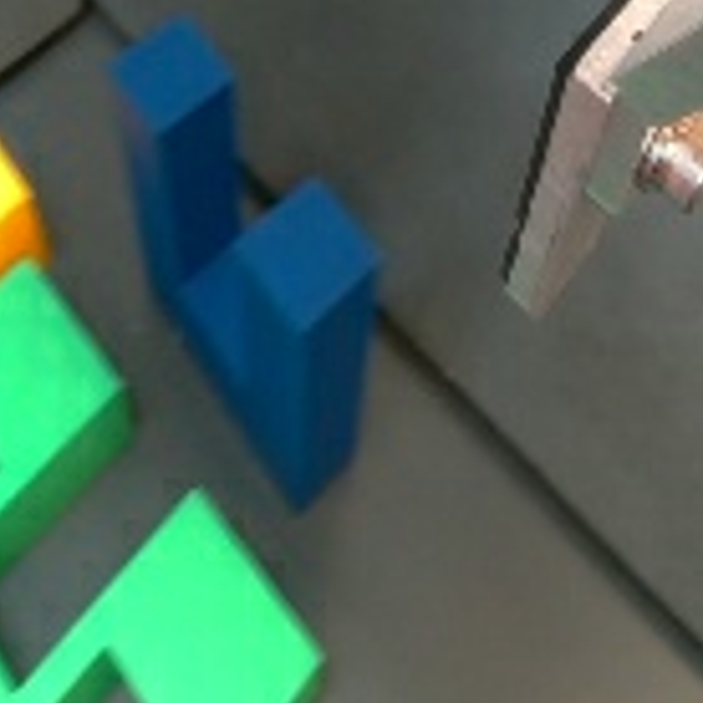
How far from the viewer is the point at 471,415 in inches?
12.82

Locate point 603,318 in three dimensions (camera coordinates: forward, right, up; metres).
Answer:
(0.294, 0.091, 0.009)

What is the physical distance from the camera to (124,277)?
1.106 ft

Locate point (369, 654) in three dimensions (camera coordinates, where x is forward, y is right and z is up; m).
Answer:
(0.286, 0.006, -0.078)

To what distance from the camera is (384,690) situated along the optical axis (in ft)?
0.925

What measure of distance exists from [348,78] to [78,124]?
13.4cm

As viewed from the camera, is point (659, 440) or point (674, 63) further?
point (659, 440)

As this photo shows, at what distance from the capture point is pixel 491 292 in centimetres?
31.1

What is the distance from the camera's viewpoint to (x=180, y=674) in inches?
9.78

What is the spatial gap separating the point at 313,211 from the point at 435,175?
0.098 metres

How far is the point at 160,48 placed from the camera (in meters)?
0.254

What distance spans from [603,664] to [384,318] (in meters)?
0.128

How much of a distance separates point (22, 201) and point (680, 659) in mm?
274

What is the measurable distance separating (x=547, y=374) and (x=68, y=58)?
256mm

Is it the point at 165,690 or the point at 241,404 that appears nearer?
the point at 165,690

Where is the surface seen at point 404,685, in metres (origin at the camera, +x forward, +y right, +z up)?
(0.283, 0.018, -0.085)

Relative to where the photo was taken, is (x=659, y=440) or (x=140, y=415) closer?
(x=659, y=440)

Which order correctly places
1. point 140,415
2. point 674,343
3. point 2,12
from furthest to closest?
point 2,12 → point 140,415 → point 674,343

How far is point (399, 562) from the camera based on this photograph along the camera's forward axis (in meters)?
0.299

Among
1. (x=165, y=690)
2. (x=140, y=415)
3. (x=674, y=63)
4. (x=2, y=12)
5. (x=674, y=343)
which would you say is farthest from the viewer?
(x=2, y=12)

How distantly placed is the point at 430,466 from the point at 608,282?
0.084 m

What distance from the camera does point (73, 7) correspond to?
386 mm

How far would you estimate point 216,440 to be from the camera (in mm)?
312
